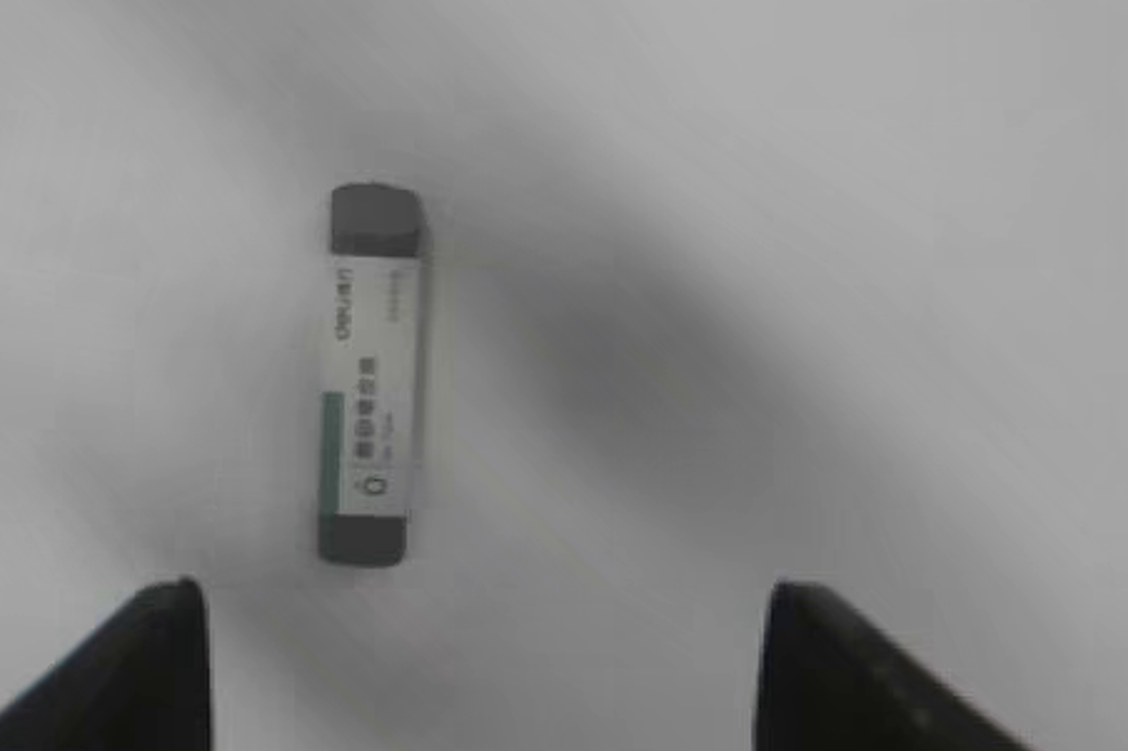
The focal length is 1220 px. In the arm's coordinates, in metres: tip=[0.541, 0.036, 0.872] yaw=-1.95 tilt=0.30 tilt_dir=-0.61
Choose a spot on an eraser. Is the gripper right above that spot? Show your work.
Eraser: pixel (380, 220)
Spot straight below the gripper: (431, 481)
Gap right in the image ≈ -0.010 m
Gap up in the image ≈ 0.047 m
Image right, in the arm's axes = (cos(yaw), sin(yaw)) = (cos(-1.95), sin(-1.95)) = (-0.370, -0.929)
Image up, in the arm's axes = (-sin(yaw), cos(yaw)) = (0.929, -0.370)
Move = gap right × image right + gap up × image up = -0.010 × (-0.370, -0.929) + 0.047 × (0.929, -0.370) = (0.047, -0.008) m
New position = tip + move = (0.541, 0.036) + (0.047, -0.008) = (0.588, 0.028) m
Length of the move = √(0.047² + (-0.008)²) = 0.048 m
Lined up (within 0.02 m)? 0.048 ≥ 0.02, so no
